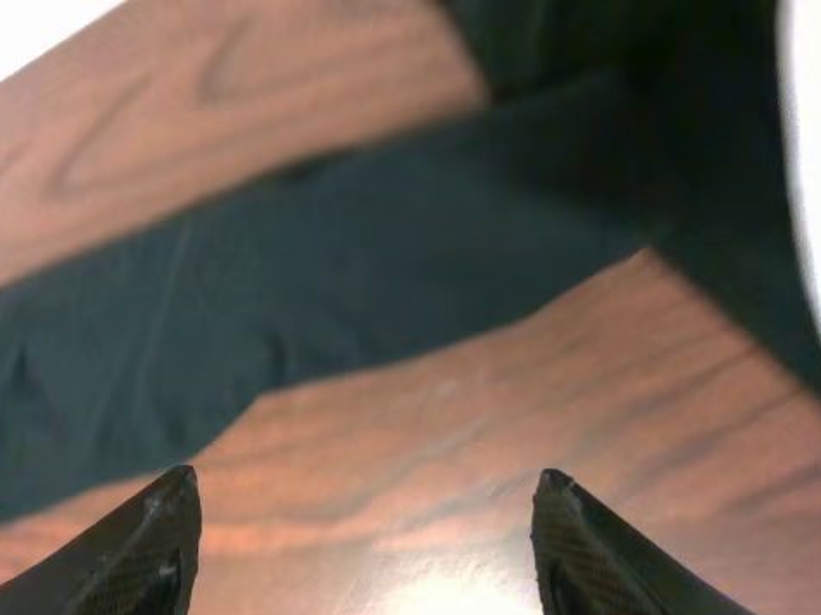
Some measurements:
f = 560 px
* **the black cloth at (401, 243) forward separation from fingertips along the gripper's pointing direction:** 17.5 cm.
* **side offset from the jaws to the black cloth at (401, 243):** Right 1.4 cm.
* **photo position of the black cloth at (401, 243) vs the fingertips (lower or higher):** Higher.
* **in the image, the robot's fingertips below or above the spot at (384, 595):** Above.
